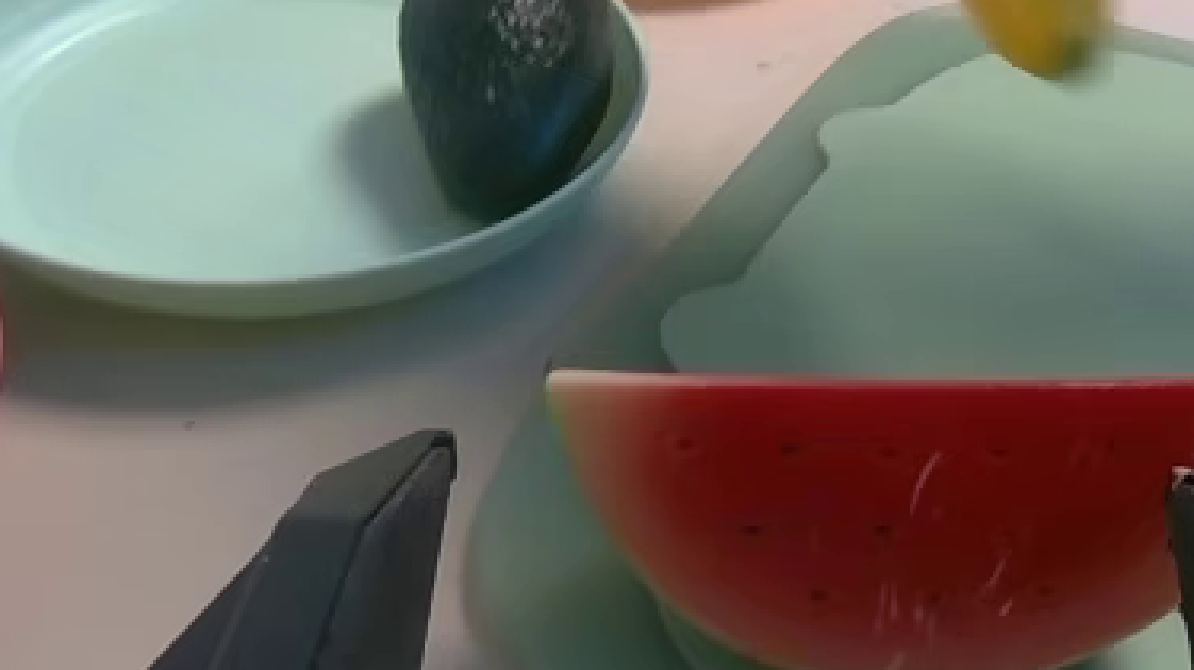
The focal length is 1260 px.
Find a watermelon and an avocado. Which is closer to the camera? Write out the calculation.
Watermelon: pixel (866, 534), depth ≈ 21.5 cm
Avocado: pixel (502, 11), depth ≈ 33.4 cm
Depths: 21.5 < 33.4
Closer to the camera: watermelon
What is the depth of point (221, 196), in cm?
34.2
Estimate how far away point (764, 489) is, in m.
0.211
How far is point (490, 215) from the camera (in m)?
0.337
